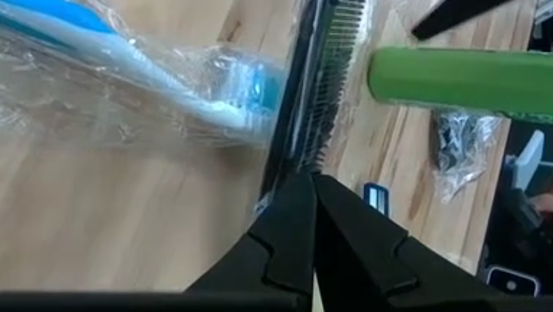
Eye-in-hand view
From this vantage point, how far off is pixel <459, 84>, in cm? Format: JSON
Answer:
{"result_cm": 17.5}
Please give distance of pixel <449, 158> from the dark comb located at <315, 48>. (in cm) Format: JSON
Answer:
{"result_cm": 21.1}
what's the gap in depth from pixel <275, 217> to pixel <403, 70>
(in cm) Format: JSON
Answer:
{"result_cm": 10.5}
